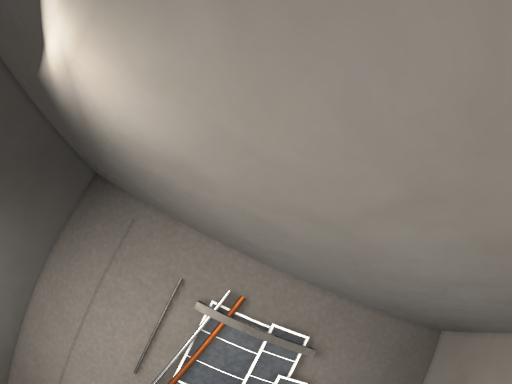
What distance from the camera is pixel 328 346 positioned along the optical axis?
1.87 meters

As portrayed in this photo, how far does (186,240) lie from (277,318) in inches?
42.40

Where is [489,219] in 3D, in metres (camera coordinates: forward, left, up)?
(0.352, -0.511, -0.060)

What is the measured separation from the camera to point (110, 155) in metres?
1.26

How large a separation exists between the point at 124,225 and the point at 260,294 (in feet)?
4.67

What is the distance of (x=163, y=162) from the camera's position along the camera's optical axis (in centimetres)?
93.4

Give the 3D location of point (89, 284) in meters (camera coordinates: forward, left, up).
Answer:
(1.809, 1.584, -0.880)

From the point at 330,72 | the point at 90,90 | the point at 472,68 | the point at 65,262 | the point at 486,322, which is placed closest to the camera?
the point at 472,68

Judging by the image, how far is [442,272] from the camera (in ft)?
2.21

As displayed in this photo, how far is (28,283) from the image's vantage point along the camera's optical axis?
61.15 inches

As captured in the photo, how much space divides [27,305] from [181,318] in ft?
5.97

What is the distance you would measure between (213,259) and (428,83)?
6.786ft

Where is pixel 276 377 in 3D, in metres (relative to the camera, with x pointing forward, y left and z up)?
(1.664, -0.177, -1.605)

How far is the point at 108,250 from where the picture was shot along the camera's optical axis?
6.431 feet

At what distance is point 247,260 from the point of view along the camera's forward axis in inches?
82.82

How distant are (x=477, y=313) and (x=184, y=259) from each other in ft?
7.59

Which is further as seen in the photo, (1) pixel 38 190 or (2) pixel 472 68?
(1) pixel 38 190

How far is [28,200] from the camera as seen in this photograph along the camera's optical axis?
1.40 meters

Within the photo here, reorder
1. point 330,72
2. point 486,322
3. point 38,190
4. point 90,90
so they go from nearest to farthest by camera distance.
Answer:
1. point 330,72
2. point 90,90
3. point 486,322
4. point 38,190

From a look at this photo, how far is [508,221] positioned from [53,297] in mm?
3098

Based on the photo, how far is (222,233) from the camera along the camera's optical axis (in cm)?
168.4

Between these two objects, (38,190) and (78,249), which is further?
(78,249)
